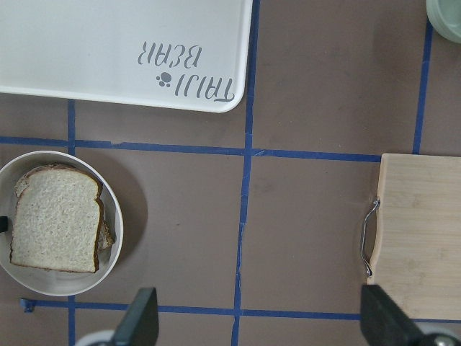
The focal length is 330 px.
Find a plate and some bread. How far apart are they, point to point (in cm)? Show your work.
Plate: at (65, 285), depth ~ 47.2 cm
Bread: at (55, 228), depth ~ 45.0 cm
Gap across the image ~ 8.5 cm
Depth gap = 47.2 - 45.0 = 2.2 cm
Straight-line distance = sqrt(gap across the image**2 + depth gap**2) = sqrt(8.5**2 + 2.2**2) = 8.8 cm
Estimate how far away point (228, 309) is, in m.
0.497
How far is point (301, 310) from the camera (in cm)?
49.9
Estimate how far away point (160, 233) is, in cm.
48.1
